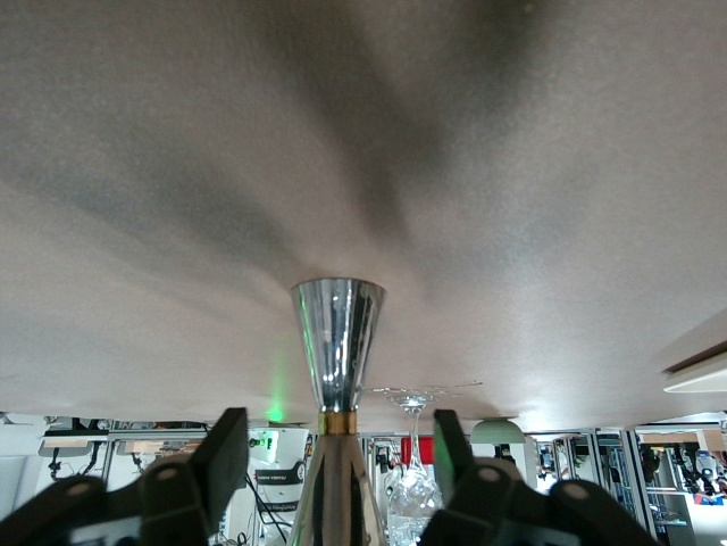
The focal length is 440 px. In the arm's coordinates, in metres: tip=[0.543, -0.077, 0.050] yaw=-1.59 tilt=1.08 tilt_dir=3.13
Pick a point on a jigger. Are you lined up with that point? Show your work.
Jigger: at (336, 309)
Spot straight below the gripper: (339, 442)
Error right in the image: about 0.001 m
Error up in the image: about 0.013 m
Image right, in the arm's axes = (cos(yaw), sin(yaw)) = (cos(-1.59), sin(-1.59)) = (-0.019, -1.000)
Image up, in the arm's axes = (-sin(yaw), cos(yaw)) = (1.000, -0.019)
Move = error right * image right + error up * image up = 0.001 * (-0.019, -1.000) + 0.013 * (1.000, -0.019) = (0.013, -0.001) m
Target = tip + move = (0.543, -0.077) + (0.013, -0.001) = (0.556, -0.078) m
Length of the move = sqrt(0.013^2 + (-0.001)^2) = 0.013 m
Lined up (within 0.02 m)? 0.013 < 0.02, so yes
